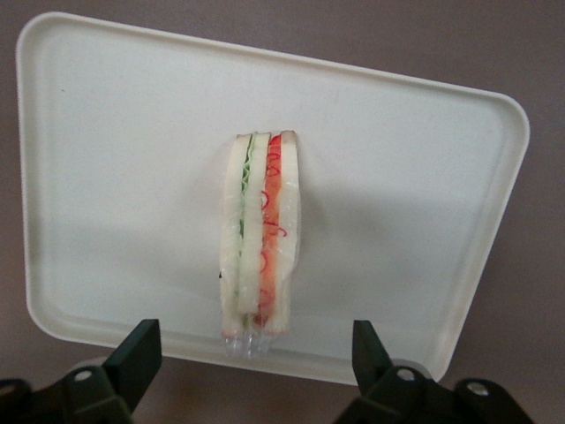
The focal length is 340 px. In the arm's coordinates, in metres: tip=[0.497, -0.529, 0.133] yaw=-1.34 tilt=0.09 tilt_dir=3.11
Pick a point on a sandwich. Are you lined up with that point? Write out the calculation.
Sandwich: at (261, 234)
Spot straight below the gripper: (265, 289)
Error right in the image ≈ -0.002 m
Error up in the image ≈ 0.029 m
Image right, in the arm's axes = (cos(yaw), sin(yaw)) = (cos(-1.34), sin(-1.34)) = (0.229, -0.973)
Image up, in the arm's axes = (-sin(yaw), cos(yaw)) = (0.973, 0.229)
Move = error right * image right + error up * image up = -0.002 * (0.229, -0.973) + 0.029 * (0.973, 0.229) = (0.028, 0.009) m
Goal = tip + move = (0.497, -0.529) + (0.028, 0.009) = (0.525, -0.520) m
Length of the move = sqrt(0.028^2 + 0.009^2) = 0.029 m
Lined up (within 0.02 m)? 0.029 >= 0.02, so no
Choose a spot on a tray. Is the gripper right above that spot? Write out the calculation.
Tray: at (124, 115)
Spot straight below the gripper: (265, 289)
Error right in the image ≈ -0.113 m
Error up in the image ≈ 0.104 m
Image right, in the arm's axes = (cos(yaw), sin(yaw)) = (cos(-1.34), sin(-1.34)) = (0.229, -0.973)
Image up, in the arm's axes = (-sin(yaw), cos(yaw)) = (0.973, 0.229)
Move = error right * image right + error up * image up = -0.113 * (0.229, -0.973) + 0.104 * (0.973, 0.229) = (0.075, 0.134) m
Goal = tip + move = (0.497, -0.529) + (0.075, 0.134) = (0.572, -0.395) m
Length of the move = sqrt(0.075^2 + 0.134^2) = 0.154 m
Lined up (within 0.02 m)? 0.154 >= 0.02, so no
